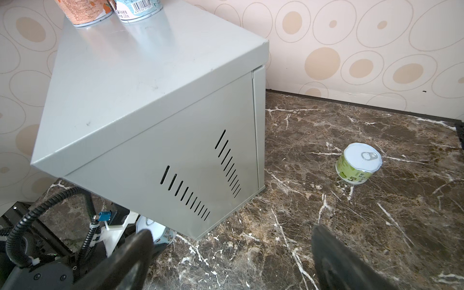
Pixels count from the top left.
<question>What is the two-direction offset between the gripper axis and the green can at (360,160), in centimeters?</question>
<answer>right 30.1, then down 11.5</answer>
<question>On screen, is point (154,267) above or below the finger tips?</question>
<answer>below</answer>
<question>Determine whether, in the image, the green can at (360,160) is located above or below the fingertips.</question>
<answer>above</answer>
